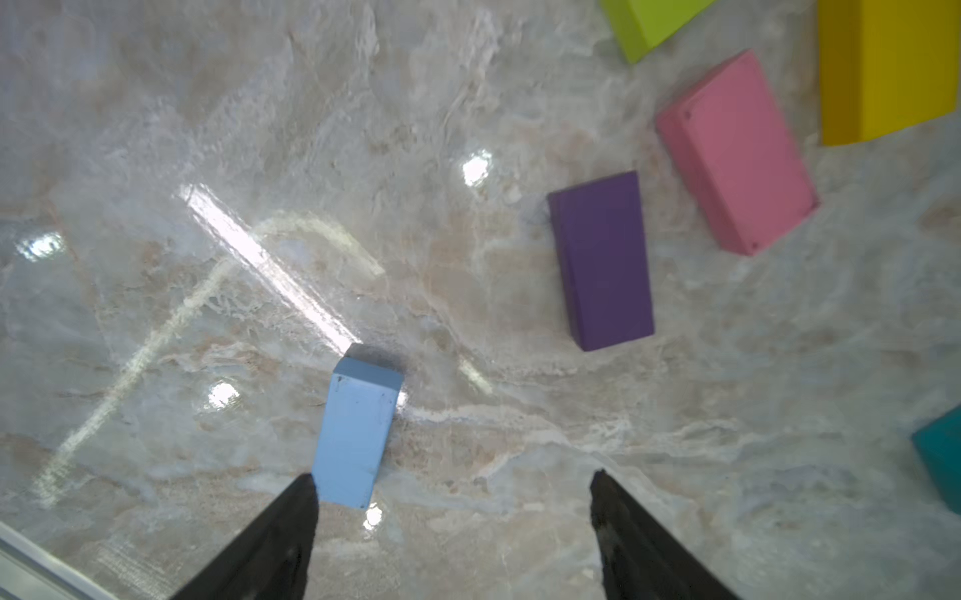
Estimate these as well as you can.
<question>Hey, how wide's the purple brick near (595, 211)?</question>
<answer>To grasp the purple brick near (595, 211), the gripper must open about 3.3cm.</answer>
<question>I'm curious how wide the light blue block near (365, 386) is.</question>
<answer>The physical width of the light blue block near (365, 386) comes out to 2.8cm.</answer>
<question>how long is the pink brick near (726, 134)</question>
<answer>In the real world, the longest dimension of the pink brick near (726, 134) is about 6.3cm.</answer>
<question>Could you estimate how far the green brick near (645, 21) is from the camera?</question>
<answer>The green brick near (645, 21) lies at roughly 11.0cm from the camera.</answer>
